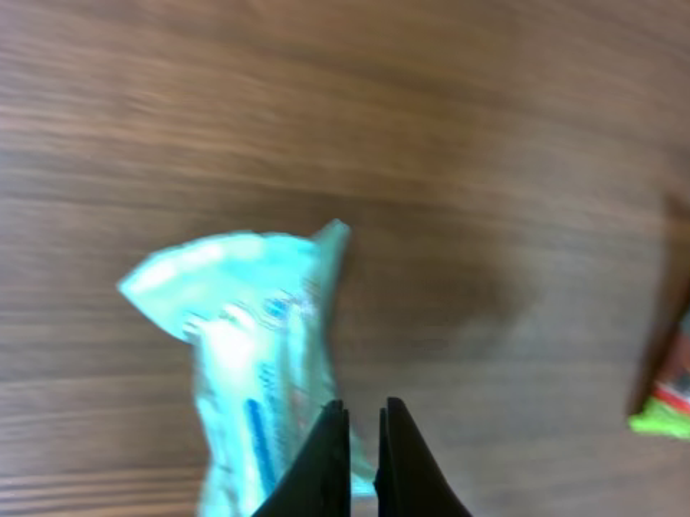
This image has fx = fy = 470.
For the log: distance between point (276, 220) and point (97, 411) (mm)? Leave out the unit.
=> 101
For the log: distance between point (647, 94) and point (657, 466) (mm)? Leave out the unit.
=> 240
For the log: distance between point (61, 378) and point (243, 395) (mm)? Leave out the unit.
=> 67
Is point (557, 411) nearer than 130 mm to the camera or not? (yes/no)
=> No
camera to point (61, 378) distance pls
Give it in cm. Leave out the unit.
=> 17.6
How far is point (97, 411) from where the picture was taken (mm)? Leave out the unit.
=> 182
